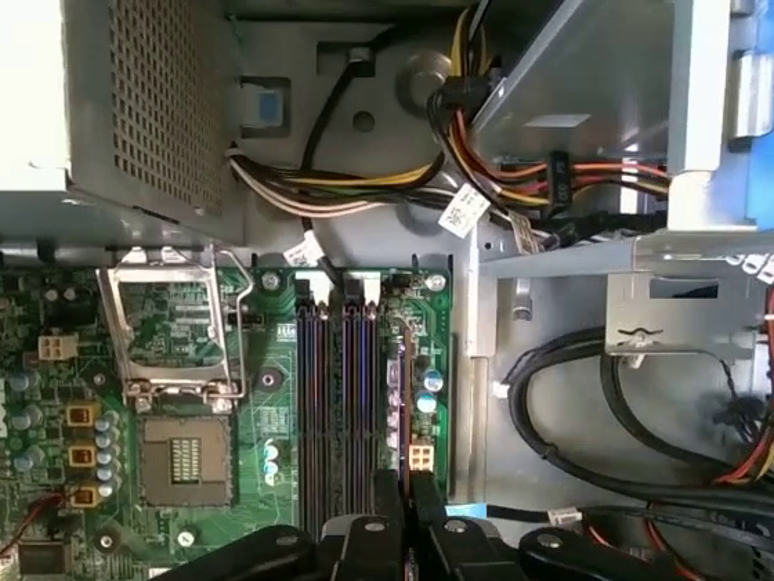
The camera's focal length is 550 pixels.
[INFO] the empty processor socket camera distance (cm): 24.3
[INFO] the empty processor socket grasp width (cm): 3.8
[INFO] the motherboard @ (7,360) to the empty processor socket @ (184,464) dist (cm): 8.9
